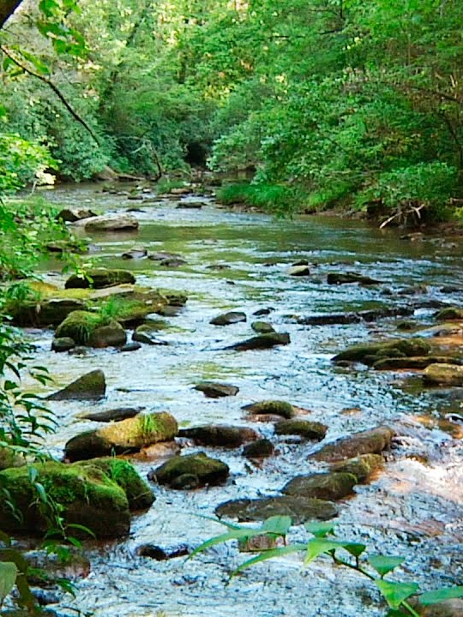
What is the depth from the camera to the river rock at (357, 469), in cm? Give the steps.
Edge pixels: (329, 471), (383, 455)
Physical span parallel to the image plane ~ 36.2 cm
Apparent span = sqrt((383 - 329)**2 + (471 - 455)**2) = 56 px
Focal length ~ 860 px
Depth = focal length * physical span / apparent span = 860 * 36.2 / 56 = 555.9 cm
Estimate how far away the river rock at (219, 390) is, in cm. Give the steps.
Edge pixels: (193, 388), (239, 391)
Physical span parallel to the image plane ~ 39.6 cm
Apparent span = sqrt((239 - 193)**2 + (391 - 388)**2) = 46 px
Depth = focal length * physical span / apparent span = 860 * 39.6 / 46 = 740.3 cm
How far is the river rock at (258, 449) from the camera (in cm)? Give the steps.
Edge pixels: (241, 454), (274, 445)
Physical span parallel to the image plane ~ 24.0 cm
Apparent span = sqrt((274 - 241)**2 + (454 - 445)**2) = 34 px
Depth = focal length * physical span / apparent span = 860 * 24.0 / 34 = 607.1 cm
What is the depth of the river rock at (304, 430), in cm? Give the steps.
Edge pixels: (273, 425), (326, 432)
Physical span parallel to the image plane ~ 39.5 cm
Apparent span = sqrt((326 - 273)**2 + (432 - 425)**2) = 53 px
Depth = focal length * physical span / apparent span = 860 * 39.5 / 53 = 640.9 cm
